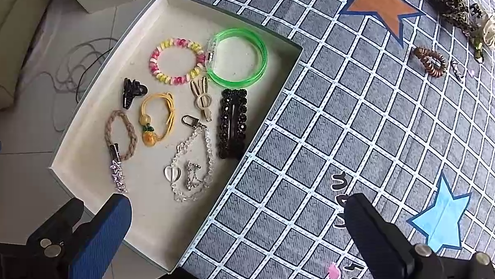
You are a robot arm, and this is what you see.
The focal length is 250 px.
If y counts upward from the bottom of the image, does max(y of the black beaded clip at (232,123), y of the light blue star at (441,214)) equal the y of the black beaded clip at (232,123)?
yes
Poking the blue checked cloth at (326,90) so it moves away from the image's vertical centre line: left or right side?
left
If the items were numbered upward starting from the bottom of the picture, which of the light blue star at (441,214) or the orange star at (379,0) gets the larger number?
the orange star
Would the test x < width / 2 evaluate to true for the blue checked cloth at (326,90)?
no
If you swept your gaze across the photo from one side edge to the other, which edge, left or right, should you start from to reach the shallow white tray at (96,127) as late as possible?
right
